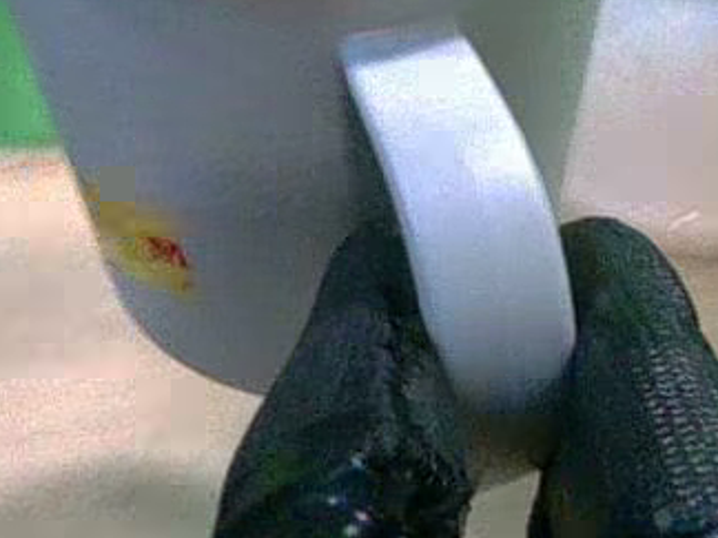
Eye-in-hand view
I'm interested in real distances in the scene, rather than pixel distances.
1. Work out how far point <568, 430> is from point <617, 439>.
6 mm.
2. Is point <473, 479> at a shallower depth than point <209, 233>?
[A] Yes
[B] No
[A]
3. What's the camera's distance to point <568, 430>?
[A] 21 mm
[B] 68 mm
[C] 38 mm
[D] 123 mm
[B]
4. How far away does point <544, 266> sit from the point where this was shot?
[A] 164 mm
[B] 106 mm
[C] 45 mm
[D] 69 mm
[D]
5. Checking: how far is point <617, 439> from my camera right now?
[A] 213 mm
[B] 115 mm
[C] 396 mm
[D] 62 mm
[D]
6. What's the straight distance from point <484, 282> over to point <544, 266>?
5 mm.
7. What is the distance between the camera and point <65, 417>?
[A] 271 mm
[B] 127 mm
[A]
